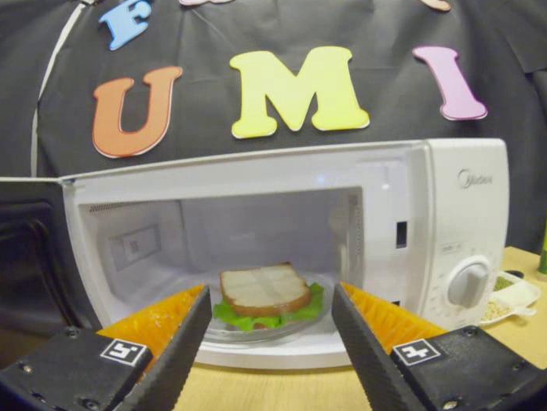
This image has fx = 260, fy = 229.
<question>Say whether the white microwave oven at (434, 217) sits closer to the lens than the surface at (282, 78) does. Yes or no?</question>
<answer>yes</answer>
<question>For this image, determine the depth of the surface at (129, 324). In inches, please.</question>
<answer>4 inches</answer>
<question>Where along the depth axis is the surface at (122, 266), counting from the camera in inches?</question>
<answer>10 inches</answer>
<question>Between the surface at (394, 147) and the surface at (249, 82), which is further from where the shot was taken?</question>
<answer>the surface at (249, 82)</answer>
